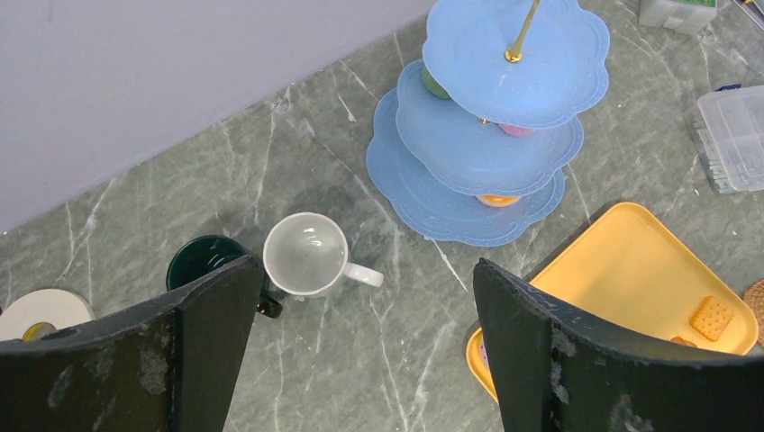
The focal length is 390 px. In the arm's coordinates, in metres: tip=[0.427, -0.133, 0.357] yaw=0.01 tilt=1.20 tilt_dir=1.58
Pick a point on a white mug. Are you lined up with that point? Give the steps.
White mug: at (306, 263)
Going straight down, the gripper lands at: (376, 318)
Error right in the image ≈ -0.084 m
Error up in the image ≈ 0.063 m
Image right, in the arm's axes = (cos(yaw), sin(yaw)) = (cos(0.01), sin(0.01)) = (1.000, 0.010)
Image up, in the arm's axes = (-sin(yaw), cos(yaw)) = (-0.010, 1.000)
Move = error right · image right + error up · image up = -0.084 · (1.000, 0.010) + 0.063 · (-0.010, 1.000) = (-0.085, 0.062) m
Goal = tip + move = (0.427, -0.133) + (-0.085, 0.062) = (0.342, -0.071) m
Length of the move = √((-0.085)² + 0.062²) = 0.105 m
Lined up (within 0.02 m)? 0.105 ≥ 0.02, so no
